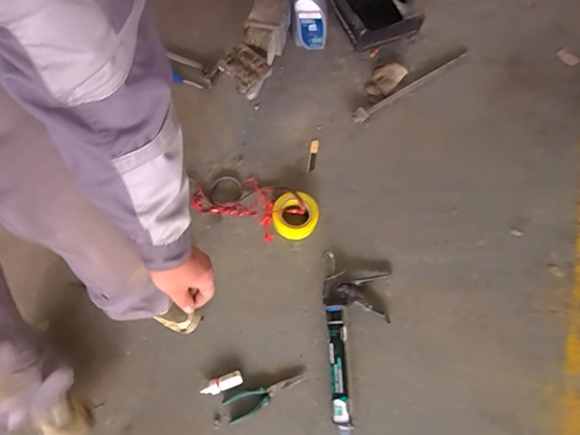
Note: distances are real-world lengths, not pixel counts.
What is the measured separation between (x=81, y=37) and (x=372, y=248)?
2.851 ft

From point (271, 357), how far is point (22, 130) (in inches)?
27.58

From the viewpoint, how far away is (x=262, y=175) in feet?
3.578

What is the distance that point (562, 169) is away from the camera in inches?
45.57

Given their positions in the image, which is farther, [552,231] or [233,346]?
[552,231]

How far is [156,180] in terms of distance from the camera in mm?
417

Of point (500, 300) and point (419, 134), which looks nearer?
point (500, 300)

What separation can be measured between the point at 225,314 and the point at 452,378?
0.545 metres

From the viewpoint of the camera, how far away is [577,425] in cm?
90.8

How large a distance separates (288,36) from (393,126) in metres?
0.431

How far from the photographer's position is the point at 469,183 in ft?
3.781

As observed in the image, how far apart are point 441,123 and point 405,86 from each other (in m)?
0.154

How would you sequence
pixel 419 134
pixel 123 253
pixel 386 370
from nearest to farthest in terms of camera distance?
1. pixel 123 253
2. pixel 386 370
3. pixel 419 134

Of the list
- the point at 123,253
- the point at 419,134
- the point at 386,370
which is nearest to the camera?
the point at 123,253

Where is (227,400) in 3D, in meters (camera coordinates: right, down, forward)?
(-0.140, 0.407, 0.894)

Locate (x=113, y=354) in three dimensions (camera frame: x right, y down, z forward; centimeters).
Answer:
(-42.0, 32.5, 93.7)

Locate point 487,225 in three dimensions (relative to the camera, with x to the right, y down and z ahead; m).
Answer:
(0.504, 0.021, 1.065)

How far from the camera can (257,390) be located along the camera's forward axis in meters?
0.905

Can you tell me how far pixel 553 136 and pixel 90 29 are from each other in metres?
1.266

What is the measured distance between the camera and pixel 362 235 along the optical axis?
1.052 m

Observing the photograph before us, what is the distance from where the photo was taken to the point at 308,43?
4.017ft

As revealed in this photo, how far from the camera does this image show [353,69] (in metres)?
1.226

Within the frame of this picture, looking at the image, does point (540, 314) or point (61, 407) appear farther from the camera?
point (540, 314)
